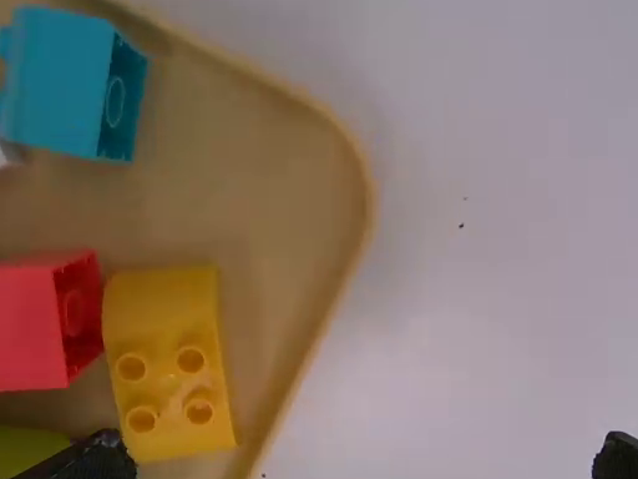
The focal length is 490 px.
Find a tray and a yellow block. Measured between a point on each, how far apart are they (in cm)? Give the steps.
Tray: pixel (276, 180), depth: about 15.4 cm
Yellow block: pixel (168, 367), depth: about 14.0 cm
Offset across the image: about 6.4 cm
Depth offset = 15.4 - 14.0 = 1.4 cm
Total distance = sqrt(offset across the image^2 + depth offset^2) = sqrt(6.4^2 + 1.4^2) = 6.6 cm
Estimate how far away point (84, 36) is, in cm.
11.6
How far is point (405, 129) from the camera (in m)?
0.158
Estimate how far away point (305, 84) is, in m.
0.151
